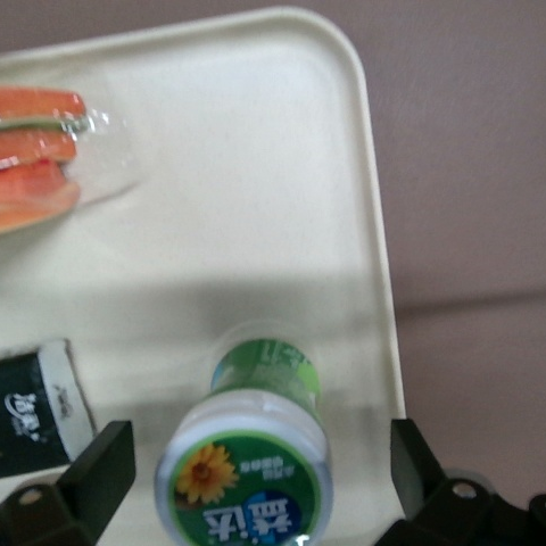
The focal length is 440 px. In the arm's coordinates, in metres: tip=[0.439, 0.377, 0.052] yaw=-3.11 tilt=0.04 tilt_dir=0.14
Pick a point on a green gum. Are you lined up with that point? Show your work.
Green gum: pixel (249, 456)
Where the gripper would land: (266, 424)
Gap right in the picture ≈ -0.002 m
Gap up in the picture ≈ 0.003 m
Picture right, in the arm's axes = (cos(yaw), sin(yaw)) = (cos(-3.11), sin(-3.11)) = (-1.000, -0.032)
Picture up, in the arm's axes = (-sin(yaw), cos(yaw)) = (0.032, -1.000)
Move = gap right * picture right + gap up * picture up = -0.002 * (-1.000, -0.032) + 0.003 * (0.032, -1.000) = (0.002, -0.003) m
Target = tip + move = (0.439, 0.377) + (0.002, -0.003) = (0.441, 0.374) m
Length of the move = sqrt(0.002^2 + (-0.003)^2) = 0.004 m
Lined up (within 0.02 m)? 0.004 < 0.02, so yes
